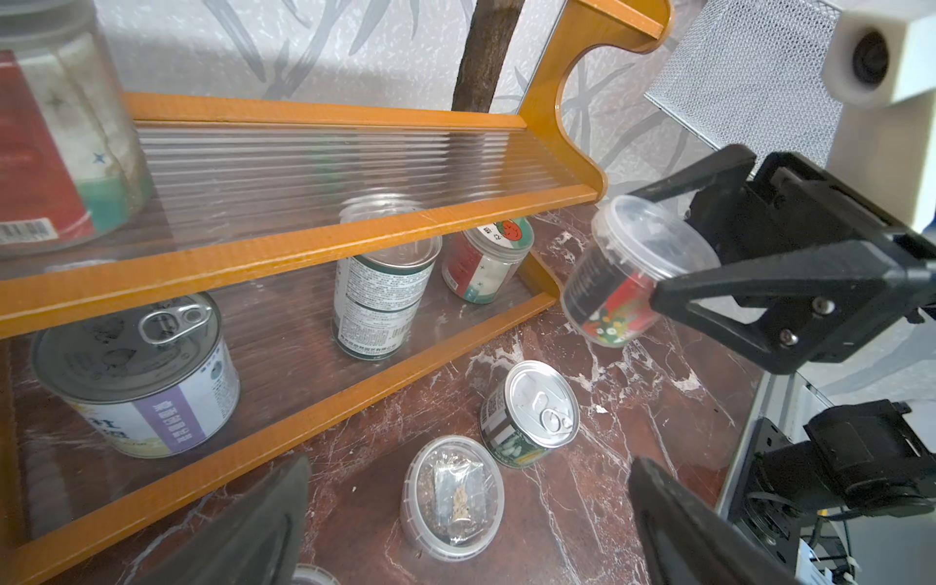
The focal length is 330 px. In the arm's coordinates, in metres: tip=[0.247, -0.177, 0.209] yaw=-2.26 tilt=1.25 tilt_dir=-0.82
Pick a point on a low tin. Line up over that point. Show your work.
Low tin: at (141, 375)
Where the gripper would land: (366, 562)
Gap right in the picture ≈ -0.139 m
Gap up in the picture ≈ 0.057 m
Picture right, in the arm's axes = (cos(yaw), sin(yaw)) = (cos(-2.26), sin(-2.26)) = (-0.636, -0.772)
Picture up, in the arm's axes = (-sin(yaw), cos(yaw)) = (0.772, -0.636)
Move = gap right * picture right + gap up * picture up = -0.139 * (-0.636, -0.772) + 0.057 * (0.772, -0.636) = (0.132, 0.071) m
Target = tip + move = (0.247, -0.177) + (0.132, 0.071) = (0.379, -0.106) m
Distance to move = sqrt(0.132^2 + 0.071^2) = 0.150 m
Lined up before moving (within 0.02 m)? 0.150 >= 0.02, so no
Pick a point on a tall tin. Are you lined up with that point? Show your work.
Tall tin: at (382, 299)
Where the gripper would land: (366, 562)
Gap right in the picture ≈ -0.030 m (measured in the arm's xy plane; from this camera angle, the point appears right of the landing spot)
Gap up in the picture ≈ 0.136 m
Picture right, in the arm's axes = (cos(yaw), sin(yaw)) = (cos(-2.26), sin(-2.26)) = (-0.636, -0.772)
Picture up, in the arm's axes = (-sin(yaw), cos(yaw)) = (0.772, -0.636)
Move = gap right * picture right + gap up * picture up = -0.030 * (-0.636, -0.772) + 0.136 * (0.772, -0.636) = (0.124, -0.063) m
Target = tip + move = (0.247, -0.177) + (0.124, -0.063) = (0.371, -0.240) m
Distance to move = sqrt(0.124^2 + (-0.063)^2) = 0.139 m
Lined up (within 0.02 m)? 0.139 >= 0.02, so no
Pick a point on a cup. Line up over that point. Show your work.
Cup: at (623, 283)
Where the gripper would land: (366, 562)
Gap right in the picture ≈ 0.083 m
Gap up in the picture ≈ 0.091 m
Picture right, in the arm's axes = (cos(yaw), sin(yaw)) = (cos(-2.26), sin(-2.26)) = (-0.636, -0.772)
Picture up, in the arm's axes = (-sin(yaw), cos(yaw)) = (0.772, -0.636)
Move = gap right * picture right + gap up * picture up = 0.083 * (-0.636, -0.772) + 0.091 * (0.772, -0.636) = (0.017, -0.122) m
Target = tip + move = (0.247, -0.177) + (0.017, -0.122) = (0.264, -0.299) m
Distance to move = sqrt(0.017^2 + (-0.122)^2) = 0.123 m
Lined up before moving (within 0.02 m)? 0.123 >= 0.02, so no
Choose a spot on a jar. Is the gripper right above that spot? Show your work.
Jar: at (486, 263)
Where the gripper would land: (366, 562)
Gap right in the picture ≈ 0.068 m
Gap up in the picture ≈ 0.232 m
Picture right, in the arm's axes = (cos(yaw), sin(yaw)) = (cos(-2.26), sin(-2.26)) = (-0.636, -0.772)
Picture up, in the arm's axes = (-sin(yaw), cos(yaw)) = (0.772, -0.636)
Move = gap right * picture right + gap up * picture up = 0.068 * (-0.636, -0.772) + 0.232 * (0.772, -0.636) = (0.136, -0.200) m
Target = tip + move = (0.247, -0.177) + (0.136, -0.200) = (0.383, -0.377) m
Distance to move = sqrt(0.136^2 + (-0.200)^2) = 0.242 m
Lined up (within 0.02 m)? 0.242 >= 0.02, so no
